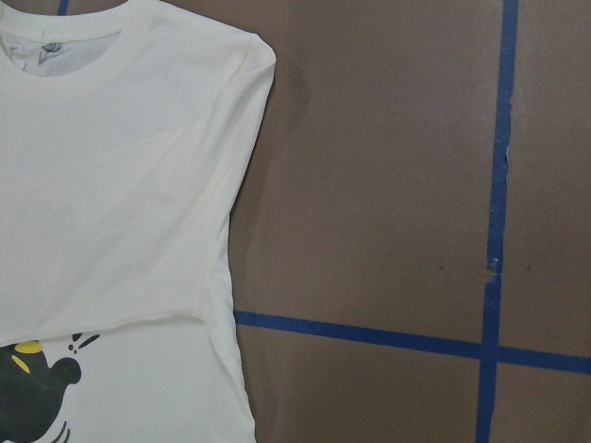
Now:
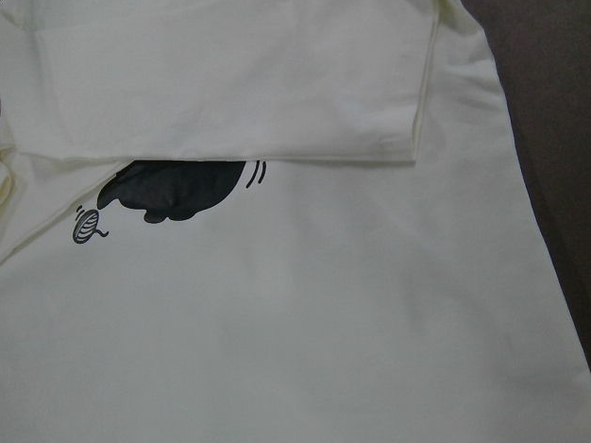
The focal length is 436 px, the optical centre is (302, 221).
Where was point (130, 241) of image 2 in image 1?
out of view
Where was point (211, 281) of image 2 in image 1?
out of view
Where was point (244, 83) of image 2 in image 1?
[81, 342]
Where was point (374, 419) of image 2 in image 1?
out of view
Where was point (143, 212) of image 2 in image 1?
out of view
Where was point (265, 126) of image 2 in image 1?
[84, 398]
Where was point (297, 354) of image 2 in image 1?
out of view
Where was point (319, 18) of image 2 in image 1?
[156, 320]
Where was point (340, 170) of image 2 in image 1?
out of view
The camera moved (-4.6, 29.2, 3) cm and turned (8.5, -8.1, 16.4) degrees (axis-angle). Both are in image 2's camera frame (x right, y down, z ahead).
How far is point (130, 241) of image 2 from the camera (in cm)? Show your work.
Same point in image 1: out of view, so can't triangulate
Estimated depth ≈ 33.8 cm
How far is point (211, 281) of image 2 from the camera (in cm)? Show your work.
Same point in image 1: out of view, so can't triangulate
Estimated depth ≈ 29.8 cm
